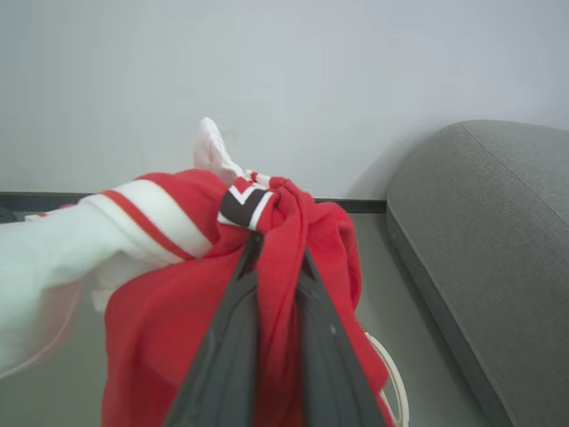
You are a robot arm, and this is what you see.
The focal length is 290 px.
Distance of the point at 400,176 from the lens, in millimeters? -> Approx. 617 millimeters
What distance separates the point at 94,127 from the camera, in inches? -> Approx. 18.2 inches
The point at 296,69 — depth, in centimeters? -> Approx. 46.6 centimeters
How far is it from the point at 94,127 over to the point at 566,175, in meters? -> Approx. 0.735 meters
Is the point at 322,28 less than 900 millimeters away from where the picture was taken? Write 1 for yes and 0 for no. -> 1
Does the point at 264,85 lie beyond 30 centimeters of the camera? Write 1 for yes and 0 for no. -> 1
